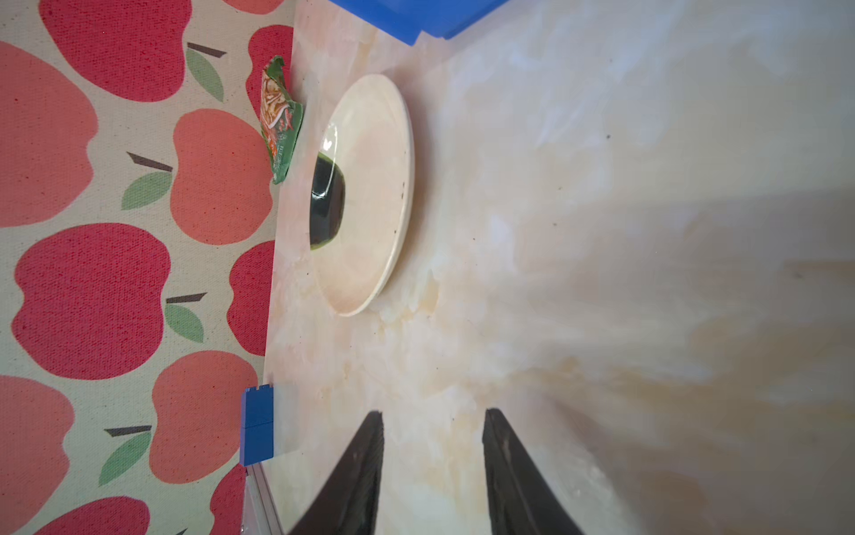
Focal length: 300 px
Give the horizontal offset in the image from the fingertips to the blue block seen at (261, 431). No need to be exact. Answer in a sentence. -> Compared with the fingertips, the blue block seen at (261, 431) sits off to the side by 209 mm to the left.
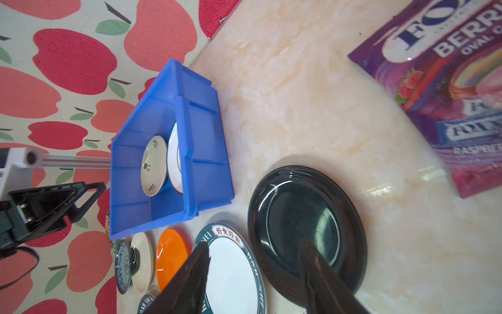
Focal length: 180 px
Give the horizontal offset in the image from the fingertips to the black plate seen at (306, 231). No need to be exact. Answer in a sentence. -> Compared with the fingertips, the black plate sits off to the side by 69 mm to the right.
